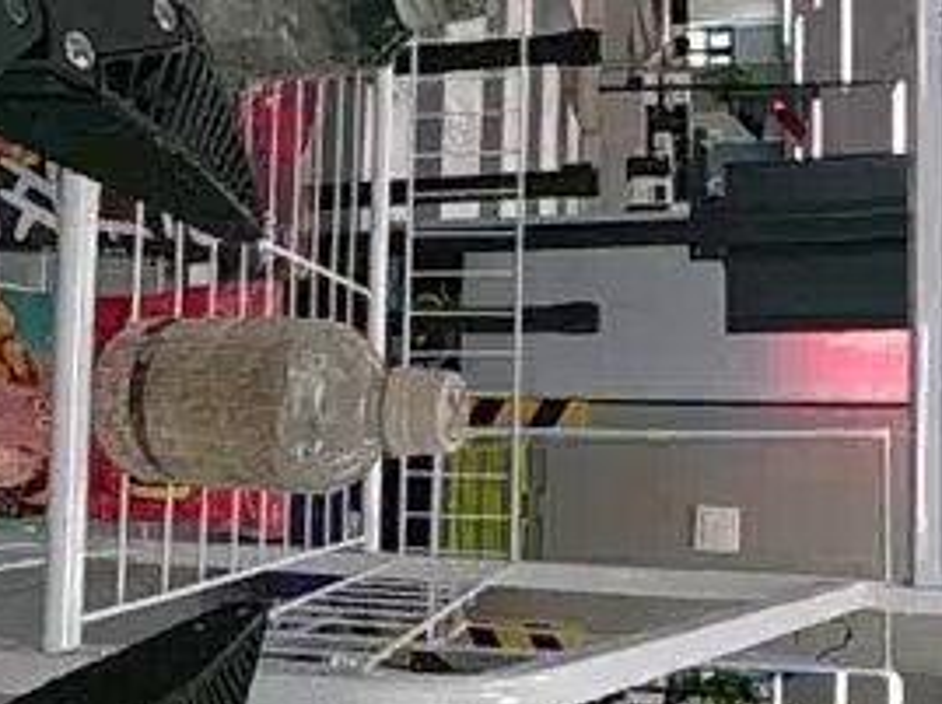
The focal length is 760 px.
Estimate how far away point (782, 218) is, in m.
1.350
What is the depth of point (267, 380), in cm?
25.0
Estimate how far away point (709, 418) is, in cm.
211.8
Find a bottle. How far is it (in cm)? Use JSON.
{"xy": [243, 404], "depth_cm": 25.0}
